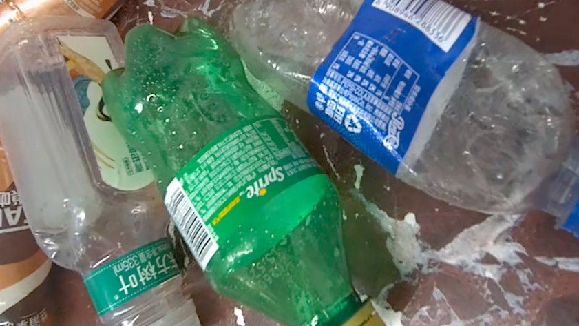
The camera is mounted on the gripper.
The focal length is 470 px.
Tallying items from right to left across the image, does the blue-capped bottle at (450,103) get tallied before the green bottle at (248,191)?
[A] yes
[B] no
[A]
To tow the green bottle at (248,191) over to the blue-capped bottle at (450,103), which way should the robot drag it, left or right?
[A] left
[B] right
[B]
